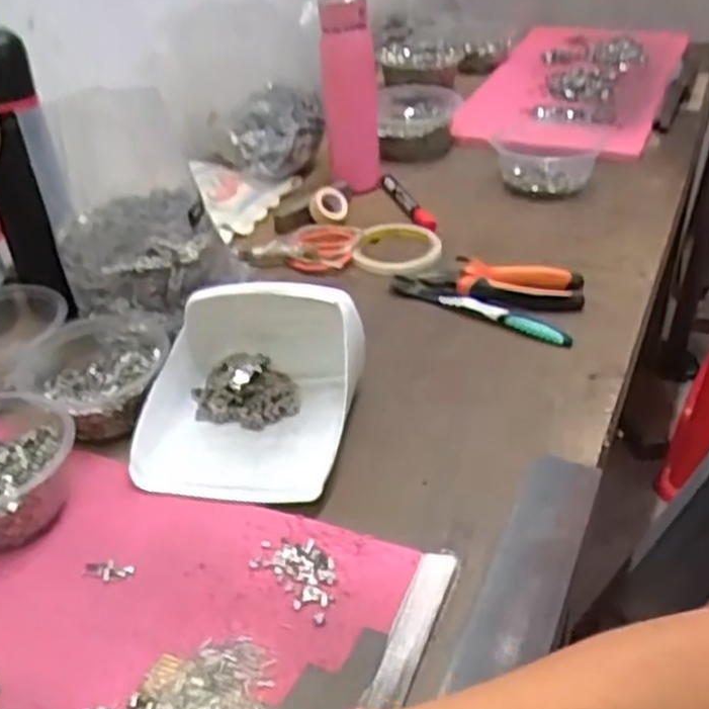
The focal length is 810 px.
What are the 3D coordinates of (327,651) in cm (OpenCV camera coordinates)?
(-1.5, 16.9, 45.7)

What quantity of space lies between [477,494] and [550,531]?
0.06m

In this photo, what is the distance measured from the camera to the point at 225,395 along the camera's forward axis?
0.64 metres

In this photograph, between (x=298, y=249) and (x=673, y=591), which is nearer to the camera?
(x=298, y=249)

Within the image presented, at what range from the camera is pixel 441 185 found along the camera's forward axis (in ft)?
3.10

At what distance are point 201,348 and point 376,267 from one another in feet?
0.75

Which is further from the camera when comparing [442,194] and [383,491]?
[442,194]

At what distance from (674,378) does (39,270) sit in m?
1.37

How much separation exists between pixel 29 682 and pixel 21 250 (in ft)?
1.35

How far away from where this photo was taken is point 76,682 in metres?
0.45

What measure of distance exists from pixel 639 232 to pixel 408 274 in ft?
0.81

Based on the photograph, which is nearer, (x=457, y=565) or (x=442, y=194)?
(x=457, y=565)

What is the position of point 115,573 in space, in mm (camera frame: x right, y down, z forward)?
(-150, 138, 506)

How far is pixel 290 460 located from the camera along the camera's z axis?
0.58m

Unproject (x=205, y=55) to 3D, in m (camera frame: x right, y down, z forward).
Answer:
(-0.188, -0.378, 1.024)

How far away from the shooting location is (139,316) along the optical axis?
0.67 meters

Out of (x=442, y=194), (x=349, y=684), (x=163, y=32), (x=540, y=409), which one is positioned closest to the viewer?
(x=349, y=684)

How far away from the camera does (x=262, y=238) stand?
0.91 metres

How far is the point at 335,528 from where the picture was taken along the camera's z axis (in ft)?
1.74

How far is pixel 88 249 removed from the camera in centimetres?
67.4

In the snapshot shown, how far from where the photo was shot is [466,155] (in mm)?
1070

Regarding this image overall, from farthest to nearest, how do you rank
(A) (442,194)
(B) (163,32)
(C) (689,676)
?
(B) (163,32), (A) (442,194), (C) (689,676)

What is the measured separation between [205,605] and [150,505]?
0.10 m
